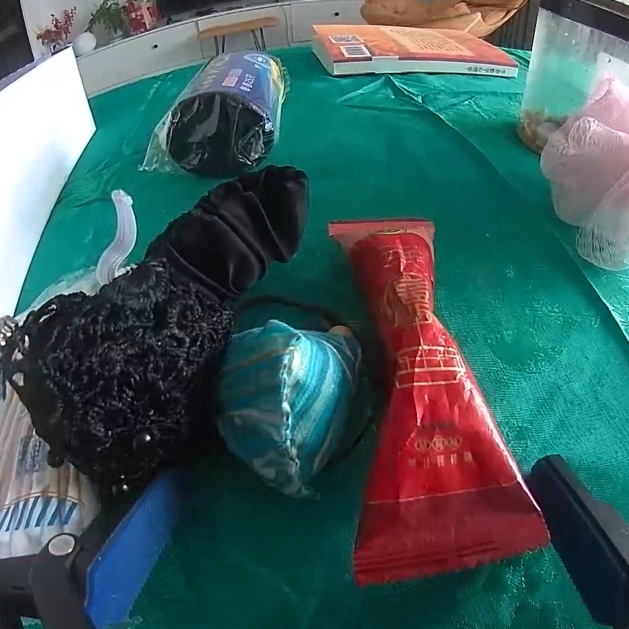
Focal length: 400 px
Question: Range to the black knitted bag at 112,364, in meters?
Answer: about 0.069 m

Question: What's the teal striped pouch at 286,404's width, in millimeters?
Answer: about 35 mm

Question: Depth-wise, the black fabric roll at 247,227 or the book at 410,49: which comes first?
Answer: the black fabric roll

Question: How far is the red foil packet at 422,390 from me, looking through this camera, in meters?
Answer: about 0.092 m

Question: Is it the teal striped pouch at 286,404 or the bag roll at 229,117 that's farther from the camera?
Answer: the bag roll

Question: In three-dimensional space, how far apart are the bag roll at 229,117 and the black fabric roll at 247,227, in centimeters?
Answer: about 10.6 cm

